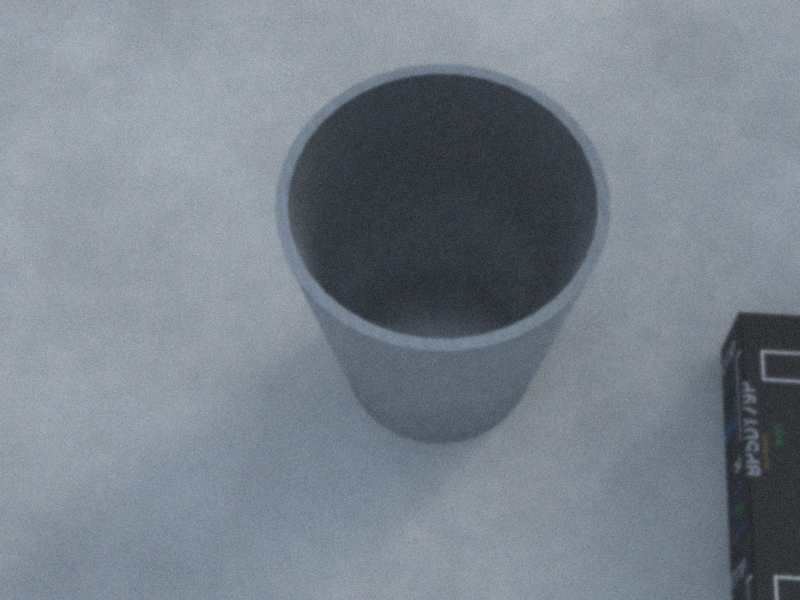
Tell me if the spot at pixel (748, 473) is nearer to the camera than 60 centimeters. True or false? True
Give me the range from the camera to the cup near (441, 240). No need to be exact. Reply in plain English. About 38 centimeters.
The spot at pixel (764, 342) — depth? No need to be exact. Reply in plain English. Somewhere near 36 centimeters.
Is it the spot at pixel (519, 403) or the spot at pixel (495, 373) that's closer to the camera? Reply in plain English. It's the spot at pixel (495, 373).
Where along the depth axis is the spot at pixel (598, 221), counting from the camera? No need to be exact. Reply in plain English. That's 31 centimeters.
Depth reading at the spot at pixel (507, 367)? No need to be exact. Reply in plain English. It's roughly 32 centimeters from the lens.
